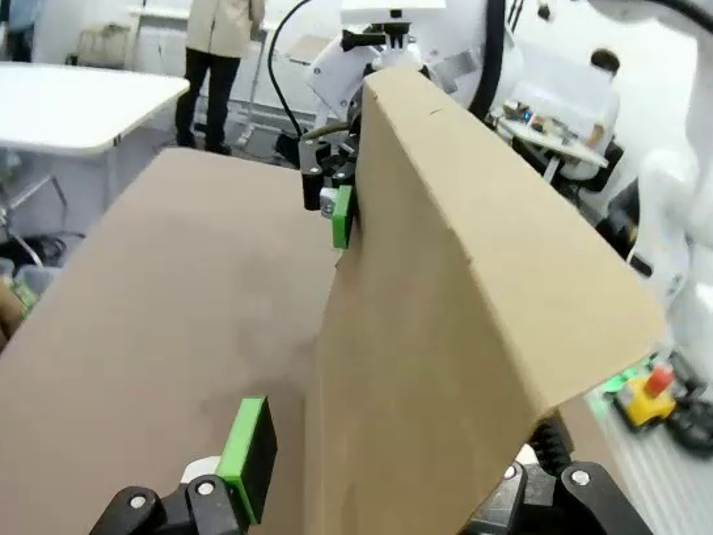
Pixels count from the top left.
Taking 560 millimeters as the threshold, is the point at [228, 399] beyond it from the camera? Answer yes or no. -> no
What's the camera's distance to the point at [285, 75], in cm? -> 342.6 centimeters
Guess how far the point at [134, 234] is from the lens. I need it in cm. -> 51.6 centimeters
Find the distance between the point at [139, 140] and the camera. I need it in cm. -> 279.1 centimeters
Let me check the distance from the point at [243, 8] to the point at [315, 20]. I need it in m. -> 1.523 meters
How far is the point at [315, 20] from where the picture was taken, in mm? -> 3404 millimeters
